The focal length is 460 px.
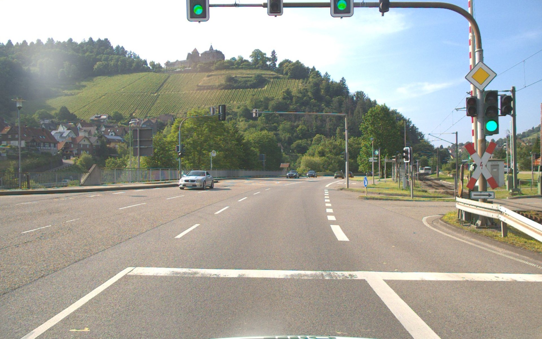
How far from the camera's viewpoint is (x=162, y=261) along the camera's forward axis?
24.5 feet

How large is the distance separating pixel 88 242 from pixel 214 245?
2.53m

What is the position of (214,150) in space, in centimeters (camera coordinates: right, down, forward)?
(-898, -228, 6686)

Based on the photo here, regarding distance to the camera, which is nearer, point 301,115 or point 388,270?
point 388,270

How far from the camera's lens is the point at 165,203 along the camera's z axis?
1938 centimetres

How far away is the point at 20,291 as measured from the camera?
5.54 metres

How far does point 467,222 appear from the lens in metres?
13.3

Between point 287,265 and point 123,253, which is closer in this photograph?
point 287,265

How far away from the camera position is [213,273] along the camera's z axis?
6735 mm

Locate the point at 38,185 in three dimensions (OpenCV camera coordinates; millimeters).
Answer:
(-14027, 1043, 27003)

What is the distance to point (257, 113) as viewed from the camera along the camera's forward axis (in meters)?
38.4

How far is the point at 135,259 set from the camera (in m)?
7.50

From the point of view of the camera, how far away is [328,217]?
1523cm

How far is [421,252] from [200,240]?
4.55 meters

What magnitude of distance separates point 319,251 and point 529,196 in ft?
84.6

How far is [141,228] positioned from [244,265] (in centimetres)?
498

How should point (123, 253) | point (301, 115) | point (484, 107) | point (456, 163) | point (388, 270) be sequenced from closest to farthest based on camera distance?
point (388, 270) < point (123, 253) < point (484, 107) < point (301, 115) < point (456, 163)

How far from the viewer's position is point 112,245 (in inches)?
348

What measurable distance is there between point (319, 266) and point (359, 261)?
3.03ft

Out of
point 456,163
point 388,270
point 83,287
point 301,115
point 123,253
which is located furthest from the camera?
point 456,163

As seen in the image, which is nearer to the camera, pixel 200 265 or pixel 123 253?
pixel 200 265

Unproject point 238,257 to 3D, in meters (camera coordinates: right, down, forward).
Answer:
(-0.64, 1.50, 7.90)

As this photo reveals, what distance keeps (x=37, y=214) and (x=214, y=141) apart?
55.5 meters
